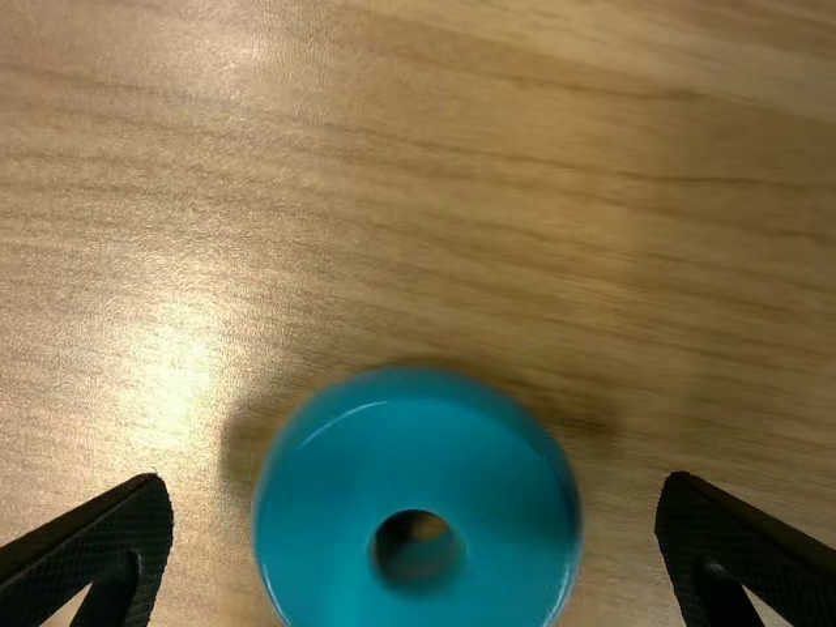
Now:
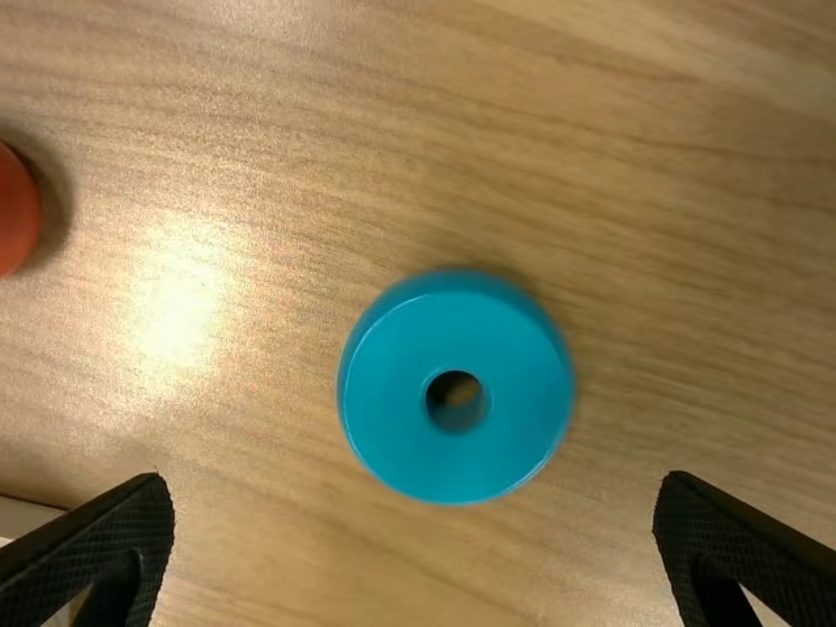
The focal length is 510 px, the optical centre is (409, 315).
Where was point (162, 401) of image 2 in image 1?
hidden
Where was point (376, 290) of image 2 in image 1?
[310, 395]
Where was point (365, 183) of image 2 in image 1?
[284, 258]
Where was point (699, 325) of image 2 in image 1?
[737, 406]
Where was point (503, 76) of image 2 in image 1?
[448, 109]
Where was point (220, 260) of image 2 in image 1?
[107, 369]
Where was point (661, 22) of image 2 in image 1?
[643, 28]
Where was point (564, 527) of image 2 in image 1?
out of view
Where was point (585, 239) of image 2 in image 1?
[576, 307]
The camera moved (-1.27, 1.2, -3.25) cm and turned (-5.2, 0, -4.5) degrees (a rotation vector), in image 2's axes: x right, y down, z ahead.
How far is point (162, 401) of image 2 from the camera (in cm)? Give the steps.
In image 1: hidden, so can't triangulate
Depth by eye ≈ 15.1 cm
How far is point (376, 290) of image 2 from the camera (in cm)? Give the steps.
In image 1: (310, 395)
Lens distortion: small
Without the rotation = (310, 395) rotated by (5.2, 0, 4.5) degrees = (307, 340)
Shift in x = 307 - 376 = -69 px
Pixels from centre = 307 - 409 = -102 px
Depth = (focal length × move right - pixels from centre × move ahead) / shift = (510 × (-1.27) - (-102) × (-3.25)) / (-69) = (-647.7 - 331.5) / (-69) = -979.2 / (-69) = 14.2 cm
